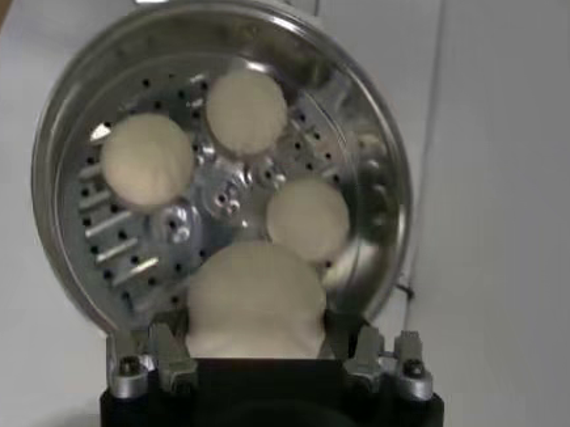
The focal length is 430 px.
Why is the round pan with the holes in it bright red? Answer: It isn't red; the pan is shiny silver metal.
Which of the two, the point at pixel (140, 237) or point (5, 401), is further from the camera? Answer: Point (5, 401)
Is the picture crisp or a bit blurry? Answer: A bit blurry
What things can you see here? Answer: Pale round buns or dough balls, a perforated metal steamer, gripper jaws, a light surface
